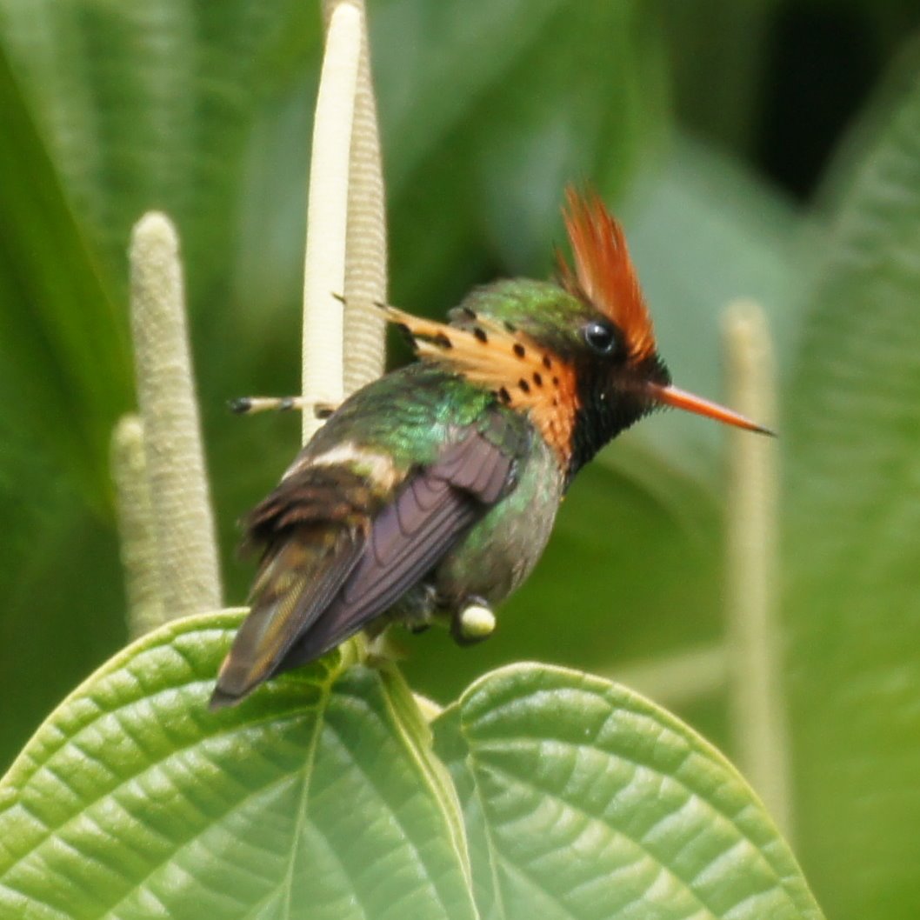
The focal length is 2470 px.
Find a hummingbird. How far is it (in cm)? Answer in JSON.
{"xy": [455, 459], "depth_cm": 21.6}
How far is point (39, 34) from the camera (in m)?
0.27
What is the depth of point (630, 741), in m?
0.19
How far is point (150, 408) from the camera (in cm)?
20.0
